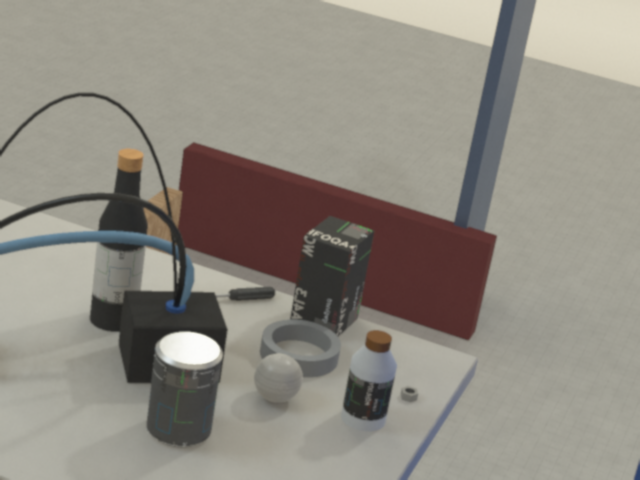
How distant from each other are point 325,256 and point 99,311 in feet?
0.954

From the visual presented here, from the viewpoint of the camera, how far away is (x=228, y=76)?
17.900 feet

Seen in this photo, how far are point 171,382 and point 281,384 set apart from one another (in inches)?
6.58

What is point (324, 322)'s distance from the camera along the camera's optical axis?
1.913 meters

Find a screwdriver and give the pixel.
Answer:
[249,293]

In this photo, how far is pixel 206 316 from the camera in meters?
1.769

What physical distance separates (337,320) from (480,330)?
2.150m

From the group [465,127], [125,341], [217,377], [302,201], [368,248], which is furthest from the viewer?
[465,127]

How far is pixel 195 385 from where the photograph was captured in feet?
5.307

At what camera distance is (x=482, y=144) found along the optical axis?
3.765 metres

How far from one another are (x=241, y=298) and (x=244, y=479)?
0.396 m

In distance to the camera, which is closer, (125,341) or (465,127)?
(125,341)

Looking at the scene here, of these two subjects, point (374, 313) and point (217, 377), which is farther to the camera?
point (374, 313)

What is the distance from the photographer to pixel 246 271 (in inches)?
161.68

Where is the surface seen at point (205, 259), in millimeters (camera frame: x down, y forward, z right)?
(54, 4133, -318)

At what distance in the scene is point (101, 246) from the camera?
1814 mm

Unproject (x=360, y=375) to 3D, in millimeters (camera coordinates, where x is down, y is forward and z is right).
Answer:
(156, 1716, 47)

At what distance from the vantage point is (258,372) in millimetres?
1748
